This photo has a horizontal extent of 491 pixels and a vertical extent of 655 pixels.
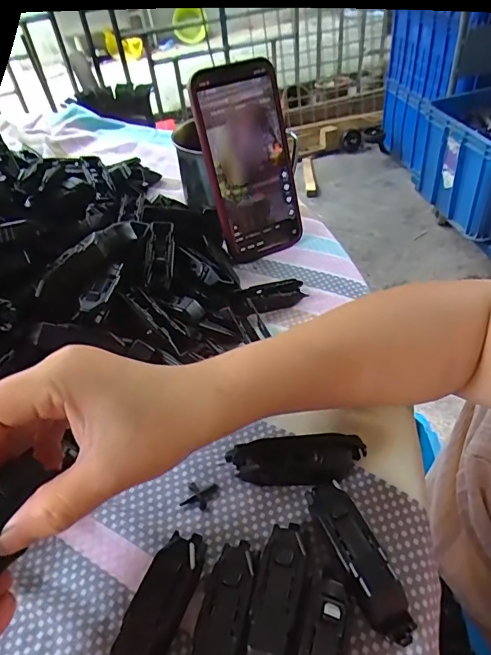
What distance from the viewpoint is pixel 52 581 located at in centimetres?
25.1

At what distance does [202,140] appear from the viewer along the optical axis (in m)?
0.40

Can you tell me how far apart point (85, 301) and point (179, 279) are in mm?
81

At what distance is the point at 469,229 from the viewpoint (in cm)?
154.0

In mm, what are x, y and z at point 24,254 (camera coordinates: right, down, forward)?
(-164, -54, 349)

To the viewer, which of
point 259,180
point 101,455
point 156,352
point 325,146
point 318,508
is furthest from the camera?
point 325,146

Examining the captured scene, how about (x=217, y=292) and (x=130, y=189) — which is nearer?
(x=217, y=292)

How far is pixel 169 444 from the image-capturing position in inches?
8.18

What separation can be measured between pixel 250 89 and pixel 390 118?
7.329ft

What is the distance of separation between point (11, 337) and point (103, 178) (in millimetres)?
203

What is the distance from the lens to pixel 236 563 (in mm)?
235

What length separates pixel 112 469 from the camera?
0.20 m

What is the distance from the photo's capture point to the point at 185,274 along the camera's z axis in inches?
15.17

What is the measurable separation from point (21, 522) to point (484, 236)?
1668mm

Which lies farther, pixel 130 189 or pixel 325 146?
pixel 325 146

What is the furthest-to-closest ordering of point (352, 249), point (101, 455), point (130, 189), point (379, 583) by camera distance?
point (352, 249) → point (130, 189) → point (379, 583) → point (101, 455)

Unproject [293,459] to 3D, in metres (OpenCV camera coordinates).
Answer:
(0.027, 0.075, 0.267)

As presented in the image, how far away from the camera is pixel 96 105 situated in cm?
235.9

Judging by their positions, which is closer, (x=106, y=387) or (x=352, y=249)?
(x=106, y=387)

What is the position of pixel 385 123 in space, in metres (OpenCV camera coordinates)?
(0.720, -1.045, 2.419)

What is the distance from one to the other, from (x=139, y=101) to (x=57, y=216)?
2084 mm

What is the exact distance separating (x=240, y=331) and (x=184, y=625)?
19.2cm

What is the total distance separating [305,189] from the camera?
2.19 m
